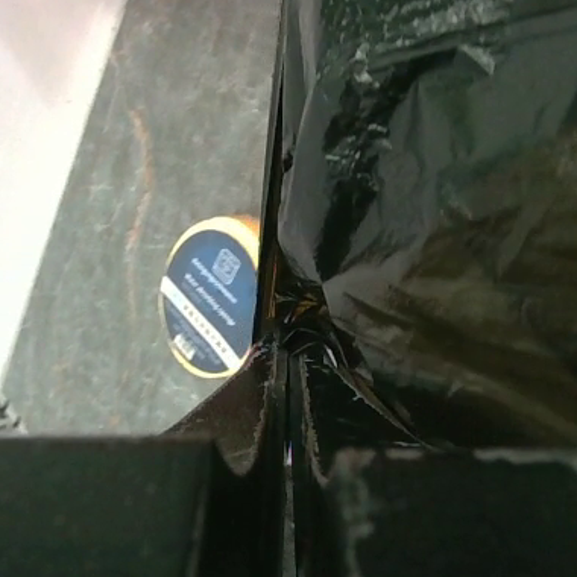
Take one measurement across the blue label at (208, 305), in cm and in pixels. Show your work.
Actual size ≈ 9.3 cm
Edges: (208, 231), (208, 372)
Size in the image = 372 - 231 = 141 px
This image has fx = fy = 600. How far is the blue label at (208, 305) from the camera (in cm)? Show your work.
Distance from the camera = focal length × actual size / size in the image = 600 × 9.3 / 141 = 39.6 cm
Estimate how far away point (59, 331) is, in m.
0.571
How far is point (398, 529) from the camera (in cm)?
3.1
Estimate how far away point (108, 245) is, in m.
0.527
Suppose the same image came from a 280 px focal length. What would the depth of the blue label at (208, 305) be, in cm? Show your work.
Distance from the camera = focal length × actual size / size in the image = 280 × 9.3 / 141 = 18.5 cm
